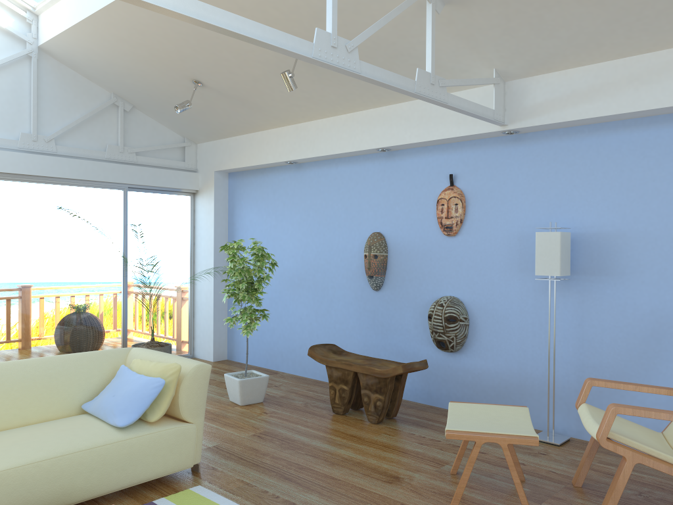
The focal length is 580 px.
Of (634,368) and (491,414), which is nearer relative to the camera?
(491,414)

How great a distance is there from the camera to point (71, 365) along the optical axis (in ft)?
11.6

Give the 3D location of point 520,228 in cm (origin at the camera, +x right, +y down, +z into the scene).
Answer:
(139, -18, 439)

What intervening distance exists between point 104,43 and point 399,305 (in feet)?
11.6

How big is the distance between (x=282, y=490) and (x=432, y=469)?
0.93 meters

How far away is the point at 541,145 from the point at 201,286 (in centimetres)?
423

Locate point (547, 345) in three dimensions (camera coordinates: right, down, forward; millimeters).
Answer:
(1540, 678, 4249)

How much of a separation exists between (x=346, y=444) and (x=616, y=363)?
6.24 feet

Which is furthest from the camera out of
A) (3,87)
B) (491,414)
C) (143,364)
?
(3,87)

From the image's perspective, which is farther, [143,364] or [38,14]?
[38,14]

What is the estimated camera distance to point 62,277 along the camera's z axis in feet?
19.2

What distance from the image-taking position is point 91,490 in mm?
2881

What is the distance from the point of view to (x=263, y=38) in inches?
102

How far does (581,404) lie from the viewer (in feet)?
10.7

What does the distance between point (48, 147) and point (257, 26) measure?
157 inches

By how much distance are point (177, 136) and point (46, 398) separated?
410cm

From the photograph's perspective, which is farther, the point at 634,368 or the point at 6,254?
the point at 6,254

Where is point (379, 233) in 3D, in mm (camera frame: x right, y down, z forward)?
(391, -176, 5295)

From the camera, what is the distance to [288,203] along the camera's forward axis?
615cm

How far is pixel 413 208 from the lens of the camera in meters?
5.05

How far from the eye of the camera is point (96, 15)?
4829mm

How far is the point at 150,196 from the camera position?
659 cm

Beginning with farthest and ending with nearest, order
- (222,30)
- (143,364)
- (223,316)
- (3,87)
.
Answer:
1. (223,316)
2. (3,87)
3. (143,364)
4. (222,30)
